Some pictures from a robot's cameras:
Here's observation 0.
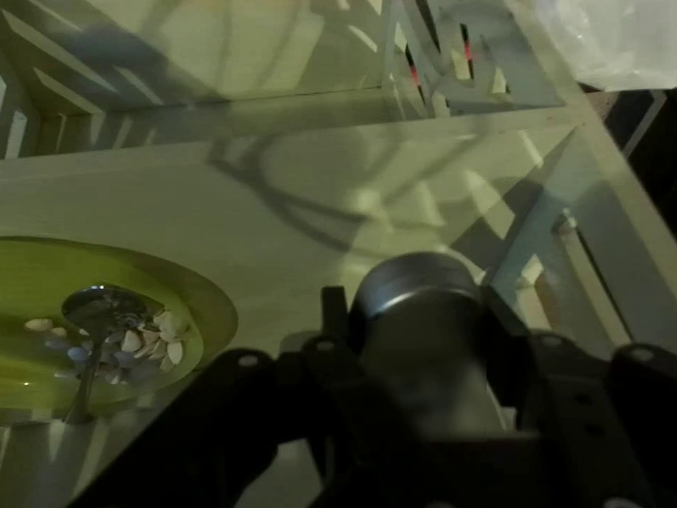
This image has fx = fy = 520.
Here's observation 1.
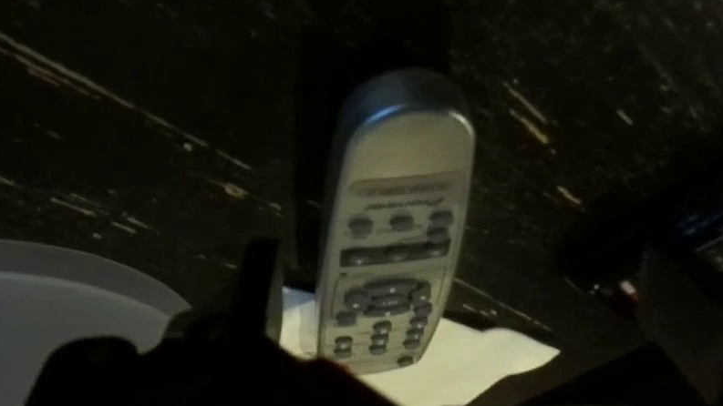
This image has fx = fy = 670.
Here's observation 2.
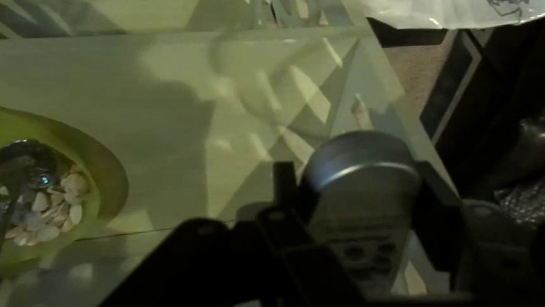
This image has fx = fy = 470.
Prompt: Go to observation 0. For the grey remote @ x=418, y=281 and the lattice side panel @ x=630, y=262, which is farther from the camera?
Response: the lattice side panel

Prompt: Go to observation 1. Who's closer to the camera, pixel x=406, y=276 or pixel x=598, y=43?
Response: pixel x=598, y=43

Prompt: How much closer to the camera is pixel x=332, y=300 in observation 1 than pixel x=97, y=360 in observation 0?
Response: 7.9cm

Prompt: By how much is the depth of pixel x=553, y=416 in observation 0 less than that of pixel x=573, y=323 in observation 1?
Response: 22.6cm

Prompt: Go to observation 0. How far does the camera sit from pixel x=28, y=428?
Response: ~37.2cm

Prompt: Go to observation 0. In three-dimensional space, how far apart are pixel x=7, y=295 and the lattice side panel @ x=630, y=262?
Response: ~28.5cm

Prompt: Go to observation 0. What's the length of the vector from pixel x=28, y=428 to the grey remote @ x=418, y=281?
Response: ~35.6cm

